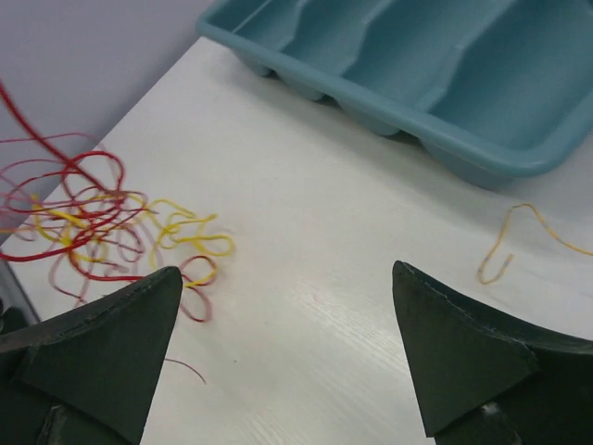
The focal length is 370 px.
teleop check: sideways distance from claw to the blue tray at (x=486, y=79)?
19.5 cm right
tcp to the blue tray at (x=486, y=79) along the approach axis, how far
26.3 cm
